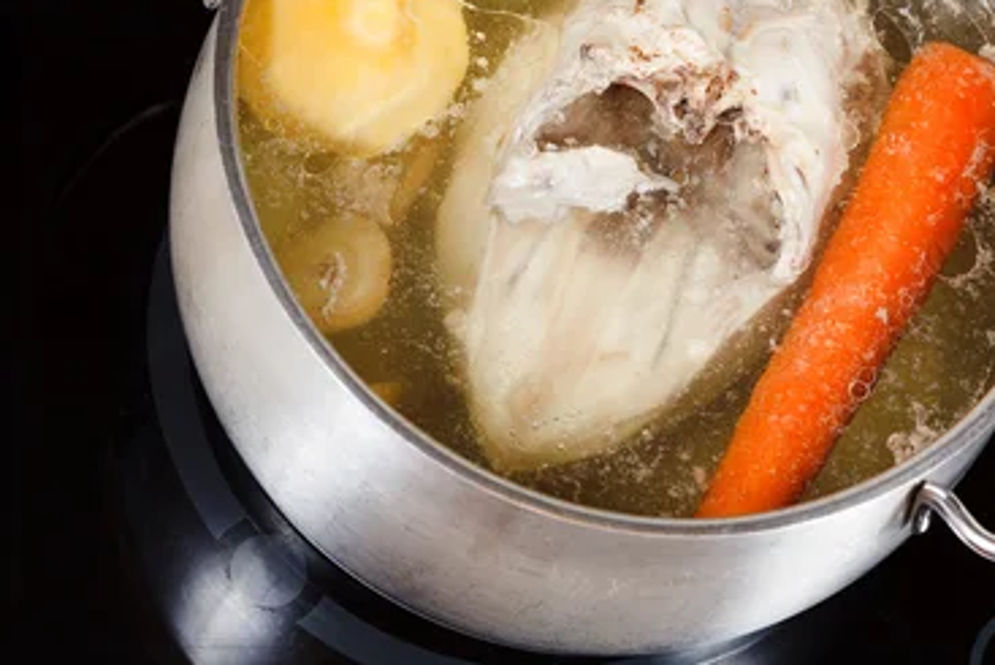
Q1. Tell me the distance from the viewpoint to the orange carrot at 866,278. No need to be exact.
A1. 79 cm.

Q2. What distance is pixel 283,367 from the camera at? No need to be exact.
A2. 69 cm.

Q3. At what distance from the camera does the chicken carcass at 649,177 appear? No need to be exact.
A3. 78 cm.

Q4. Estimate the camera's range to the stainless steel pot at 492,517. No need to be exact.
A4. 68 cm.

Q5. Please tell me the depth of pixel 128,612 as seen from the camera. No need to be exact.
A5. 78 cm.

